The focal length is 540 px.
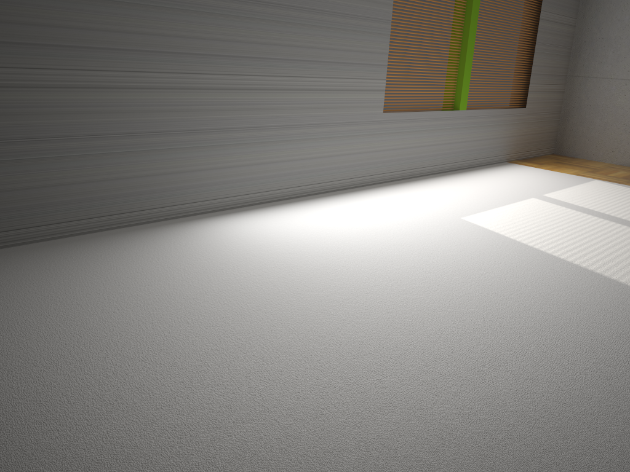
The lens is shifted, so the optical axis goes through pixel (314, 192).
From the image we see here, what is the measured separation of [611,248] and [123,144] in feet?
10.6

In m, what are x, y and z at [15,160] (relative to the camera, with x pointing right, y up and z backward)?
(-1.60, 0.17, -2.90)

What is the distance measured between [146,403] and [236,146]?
2357 millimetres

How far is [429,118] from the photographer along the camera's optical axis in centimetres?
543

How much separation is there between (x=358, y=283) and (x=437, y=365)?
2.59 feet

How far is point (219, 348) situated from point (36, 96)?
177 centimetres

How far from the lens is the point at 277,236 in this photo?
11.3 ft

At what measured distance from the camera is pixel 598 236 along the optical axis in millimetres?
3884

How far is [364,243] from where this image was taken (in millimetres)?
3418

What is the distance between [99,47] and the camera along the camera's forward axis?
3071 millimetres

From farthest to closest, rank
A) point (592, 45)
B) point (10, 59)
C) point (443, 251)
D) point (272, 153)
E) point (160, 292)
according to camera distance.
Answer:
point (592, 45)
point (272, 153)
point (443, 251)
point (10, 59)
point (160, 292)

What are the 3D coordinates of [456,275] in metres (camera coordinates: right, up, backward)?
(0.78, -0.45, -2.99)

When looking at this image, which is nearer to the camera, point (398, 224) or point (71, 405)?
point (71, 405)

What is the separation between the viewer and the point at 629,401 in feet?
6.32

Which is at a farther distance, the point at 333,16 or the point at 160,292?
the point at 333,16

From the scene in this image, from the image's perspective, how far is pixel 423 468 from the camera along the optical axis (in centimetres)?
154

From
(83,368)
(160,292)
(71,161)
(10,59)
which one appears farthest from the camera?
(71,161)

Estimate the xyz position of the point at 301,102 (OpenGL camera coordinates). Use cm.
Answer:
(-10, 69, -421)

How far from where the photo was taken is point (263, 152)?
4.05m

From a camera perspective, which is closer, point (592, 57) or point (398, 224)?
point (398, 224)

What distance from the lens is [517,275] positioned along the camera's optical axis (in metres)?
3.05

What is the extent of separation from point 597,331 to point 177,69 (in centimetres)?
274

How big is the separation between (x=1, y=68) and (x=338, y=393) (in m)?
2.31
